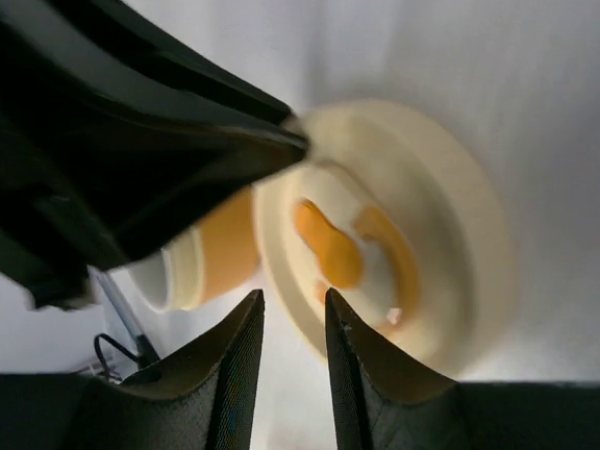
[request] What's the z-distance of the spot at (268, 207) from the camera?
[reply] 18.2 centimetres
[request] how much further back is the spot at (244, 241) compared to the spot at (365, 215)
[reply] 8.1 centimetres
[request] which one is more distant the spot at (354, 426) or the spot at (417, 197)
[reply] the spot at (417, 197)
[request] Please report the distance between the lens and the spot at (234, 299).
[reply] 29.1 centimetres
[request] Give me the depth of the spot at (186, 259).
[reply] 20.5 centimetres
